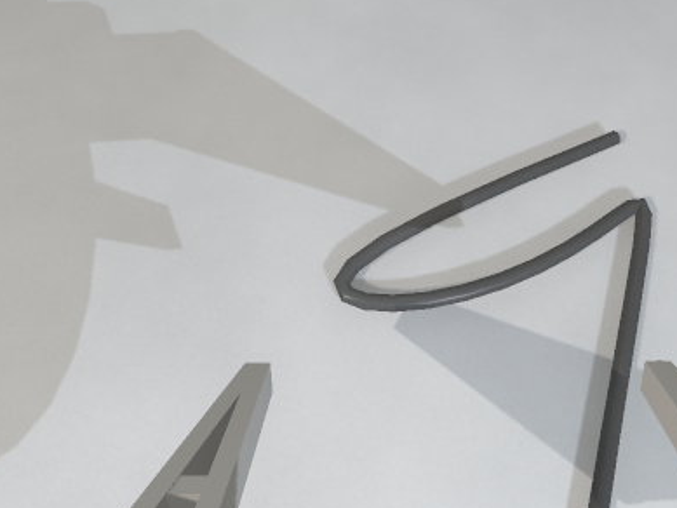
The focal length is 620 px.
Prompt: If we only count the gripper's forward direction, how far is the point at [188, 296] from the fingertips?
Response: 37 mm.

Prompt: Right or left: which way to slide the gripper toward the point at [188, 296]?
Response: Left!

